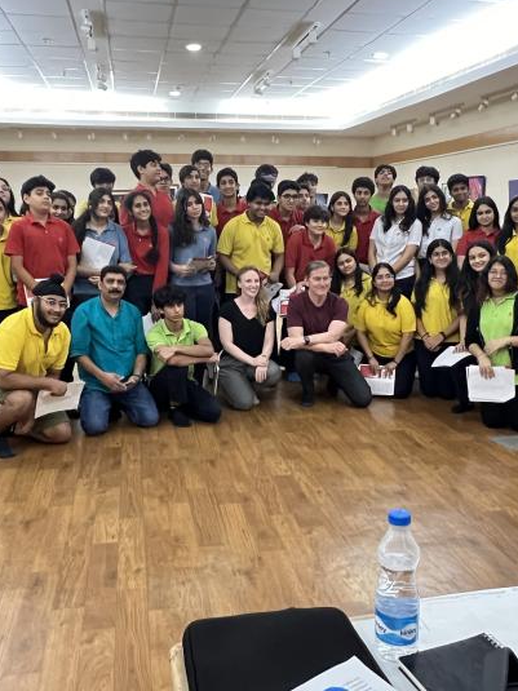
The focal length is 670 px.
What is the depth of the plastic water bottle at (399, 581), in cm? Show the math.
Edges: (396, 508), (396, 655)
True span ≈ 26.0 cm
Apparent span = 655 - 508 = 147 px
Distance from the camera = focal length × true span / apparent span = 670 × 26.0 / 147 = 118.5 cm
